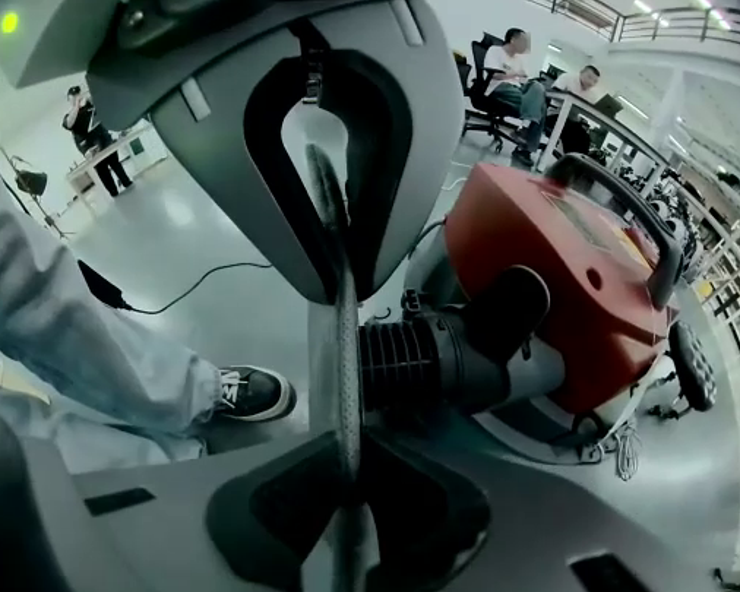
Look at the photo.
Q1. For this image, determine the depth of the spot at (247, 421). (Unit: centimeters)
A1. About 39.9 cm.

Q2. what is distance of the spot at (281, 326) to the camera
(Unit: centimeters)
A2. About 59.5 cm.

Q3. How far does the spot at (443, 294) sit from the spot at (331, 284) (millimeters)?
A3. I'd say 108 mm.

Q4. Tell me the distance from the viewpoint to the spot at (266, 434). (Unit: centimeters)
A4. That's 38.9 cm.

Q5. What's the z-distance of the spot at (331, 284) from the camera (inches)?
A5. Approximately 3.4 in.

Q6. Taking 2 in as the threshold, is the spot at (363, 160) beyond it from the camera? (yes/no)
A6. yes

